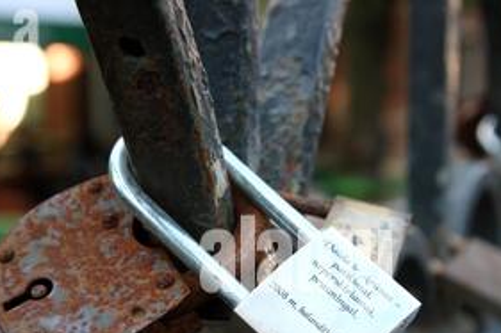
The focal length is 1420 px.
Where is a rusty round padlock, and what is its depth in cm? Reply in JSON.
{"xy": [97, 287], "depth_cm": 39.3}
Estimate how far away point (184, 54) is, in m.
0.367
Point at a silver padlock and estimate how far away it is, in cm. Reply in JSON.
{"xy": [298, 294], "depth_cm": 38.4}
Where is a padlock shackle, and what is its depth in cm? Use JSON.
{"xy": [172, 230], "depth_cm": 39.1}
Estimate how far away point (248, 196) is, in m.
0.408
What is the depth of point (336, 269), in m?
0.392
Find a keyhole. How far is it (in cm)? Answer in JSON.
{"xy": [31, 294], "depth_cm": 39.5}
